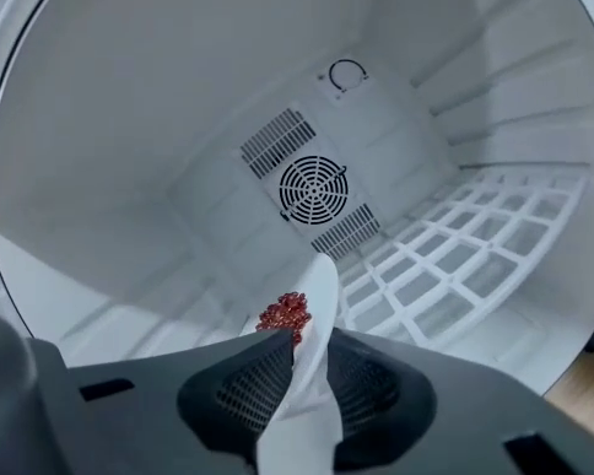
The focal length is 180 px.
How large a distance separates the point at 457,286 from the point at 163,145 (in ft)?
0.883

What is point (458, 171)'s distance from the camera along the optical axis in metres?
0.181

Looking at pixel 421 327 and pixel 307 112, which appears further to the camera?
pixel 307 112

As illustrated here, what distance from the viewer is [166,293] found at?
0.542 ft

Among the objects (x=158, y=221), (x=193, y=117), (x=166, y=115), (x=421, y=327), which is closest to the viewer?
(x=421, y=327)

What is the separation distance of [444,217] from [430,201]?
56 millimetres

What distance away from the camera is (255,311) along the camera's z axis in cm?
25.6

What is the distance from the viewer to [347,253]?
235mm

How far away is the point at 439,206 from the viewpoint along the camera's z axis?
0.158 metres

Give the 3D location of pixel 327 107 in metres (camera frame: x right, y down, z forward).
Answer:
(0.034, -0.155, 0.192)

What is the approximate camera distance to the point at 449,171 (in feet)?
0.619

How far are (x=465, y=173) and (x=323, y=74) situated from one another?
209mm

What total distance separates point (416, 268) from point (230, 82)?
23.0 centimetres

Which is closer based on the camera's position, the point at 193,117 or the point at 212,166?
the point at 193,117

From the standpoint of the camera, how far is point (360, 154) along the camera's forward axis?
20.4 cm

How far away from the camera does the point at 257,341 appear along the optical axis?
0.288 feet

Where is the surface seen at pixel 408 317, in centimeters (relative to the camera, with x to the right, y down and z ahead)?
(6.3, 4.6, 9.1)

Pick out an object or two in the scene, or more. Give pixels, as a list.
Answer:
- white wire shelf [471,251]
